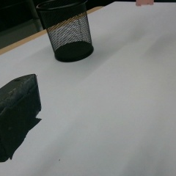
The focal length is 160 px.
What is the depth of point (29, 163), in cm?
15.8
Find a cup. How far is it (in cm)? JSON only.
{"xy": [67, 31], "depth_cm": 28.0}
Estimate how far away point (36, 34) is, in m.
0.516
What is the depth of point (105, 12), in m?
0.559
